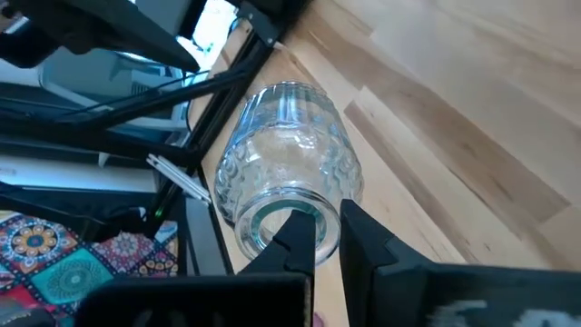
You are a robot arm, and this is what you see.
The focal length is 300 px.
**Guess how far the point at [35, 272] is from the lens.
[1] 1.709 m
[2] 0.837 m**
[1] 1.709 m

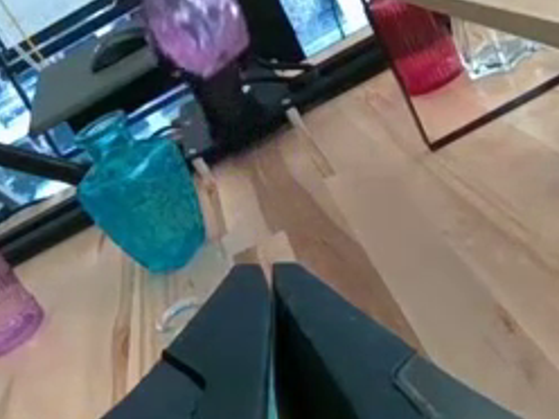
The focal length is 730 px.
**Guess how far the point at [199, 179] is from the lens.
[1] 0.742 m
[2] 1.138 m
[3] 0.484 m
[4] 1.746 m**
[1] 0.742 m

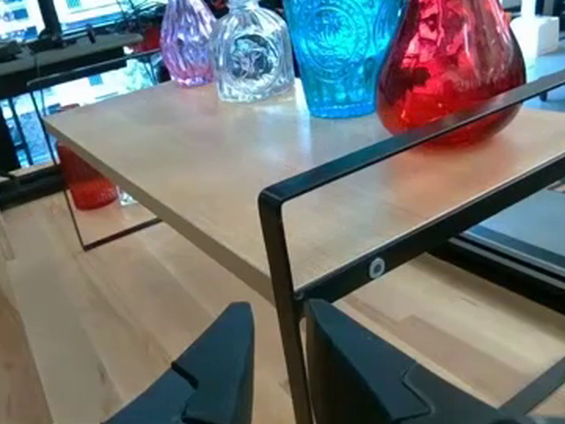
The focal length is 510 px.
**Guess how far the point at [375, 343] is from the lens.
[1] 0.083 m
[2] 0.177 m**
[1] 0.083 m

